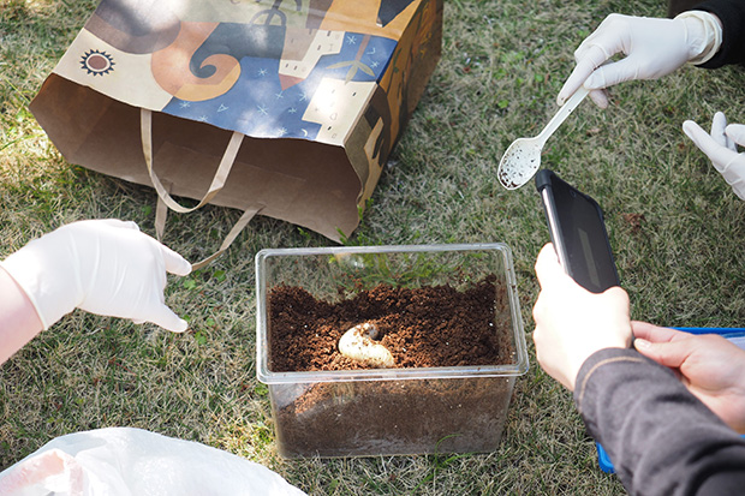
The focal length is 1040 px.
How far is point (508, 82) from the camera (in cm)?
146.4
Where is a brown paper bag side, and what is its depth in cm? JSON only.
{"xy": [198, 154], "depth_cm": 133.3}
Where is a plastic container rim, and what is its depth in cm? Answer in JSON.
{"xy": [392, 372], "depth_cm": 102.7}
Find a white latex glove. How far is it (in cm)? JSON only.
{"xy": [639, 51], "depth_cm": 116.3}
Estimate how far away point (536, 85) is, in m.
1.462
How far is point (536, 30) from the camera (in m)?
1.522
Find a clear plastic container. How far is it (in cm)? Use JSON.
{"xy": [403, 389], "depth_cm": 104.3}
